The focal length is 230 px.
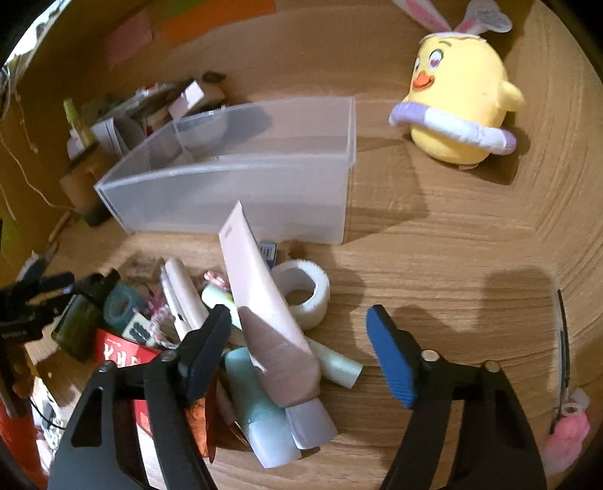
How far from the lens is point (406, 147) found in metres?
0.270

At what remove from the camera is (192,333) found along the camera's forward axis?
84 millimetres

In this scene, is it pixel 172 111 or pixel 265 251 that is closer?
pixel 265 251

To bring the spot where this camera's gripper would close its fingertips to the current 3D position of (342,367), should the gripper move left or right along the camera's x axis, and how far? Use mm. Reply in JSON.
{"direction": "right", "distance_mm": 22}

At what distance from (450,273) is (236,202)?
0.169 metres

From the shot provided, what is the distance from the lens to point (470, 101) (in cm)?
14.5

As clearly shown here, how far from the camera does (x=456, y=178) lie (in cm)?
21.8

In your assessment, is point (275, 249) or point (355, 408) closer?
point (355, 408)

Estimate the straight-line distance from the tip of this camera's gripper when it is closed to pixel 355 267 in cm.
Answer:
5.9

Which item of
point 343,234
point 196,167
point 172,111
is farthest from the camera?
point 172,111

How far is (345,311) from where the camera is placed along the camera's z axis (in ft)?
0.469

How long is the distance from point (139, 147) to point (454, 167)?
1.304 ft

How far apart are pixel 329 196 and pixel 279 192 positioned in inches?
1.29

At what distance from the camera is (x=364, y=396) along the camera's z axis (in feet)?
0.349

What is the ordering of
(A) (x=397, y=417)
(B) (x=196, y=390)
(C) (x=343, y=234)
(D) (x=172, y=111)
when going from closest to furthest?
(B) (x=196, y=390) → (A) (x=397, y=417) → (C) (x=343, y=234) → (D) (x=172, y=111)

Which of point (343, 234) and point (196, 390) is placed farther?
point (343, 234)

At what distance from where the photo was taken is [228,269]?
0.452 ft

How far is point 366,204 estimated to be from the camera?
0.206 m

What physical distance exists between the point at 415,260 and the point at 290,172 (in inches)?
4.34

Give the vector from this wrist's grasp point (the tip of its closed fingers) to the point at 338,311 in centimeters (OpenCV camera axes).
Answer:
(2.5, 0.2, 1.4)

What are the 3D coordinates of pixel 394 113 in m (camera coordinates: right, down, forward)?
(0.114, -0.163, 0.224)

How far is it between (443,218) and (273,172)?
15.6 centimetres

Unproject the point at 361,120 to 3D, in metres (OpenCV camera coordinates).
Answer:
(0.106, -0.217, 0.334)

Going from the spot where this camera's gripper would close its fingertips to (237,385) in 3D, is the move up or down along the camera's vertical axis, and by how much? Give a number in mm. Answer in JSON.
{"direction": "down", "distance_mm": 36}

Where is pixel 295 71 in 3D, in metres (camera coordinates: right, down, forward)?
(-0.003, -0.283, 0.289)

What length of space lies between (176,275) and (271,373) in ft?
0.321

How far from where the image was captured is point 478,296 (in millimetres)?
129
